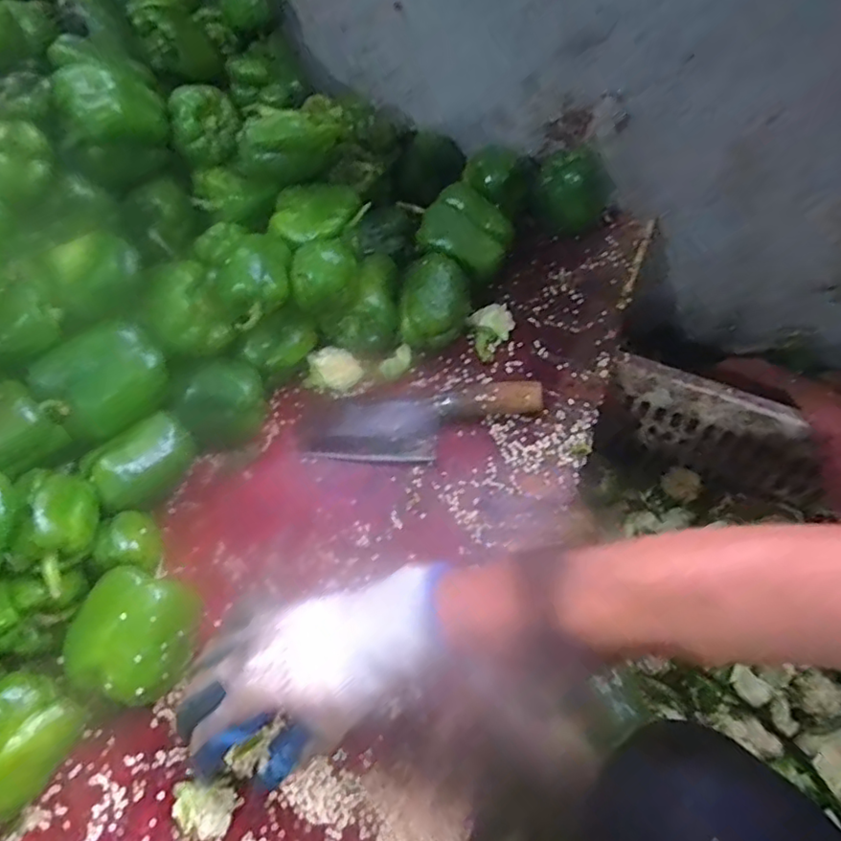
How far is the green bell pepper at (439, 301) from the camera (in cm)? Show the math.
Edges: (433, 252), (433, 350)
Physical size ≈ 9.5 cm
Size in the image = 350 − 252 = 98 px
Focal length ≈ 600 px
Distance = focal length × physical size ÷ size in the image = 600 × 9.5 ÷ 98 = 58.2 cm
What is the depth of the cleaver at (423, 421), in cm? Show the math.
Edges: (299, 437), (543, 409)
Physical size ≈ 21.8 cm
Size in the image = √((543 − 299)² + (437 − 409)²) = 246 px
Distance = focal length × physical size ÷ size in the image = 600 × 21.8 ÷ 246 = 53.2 cm
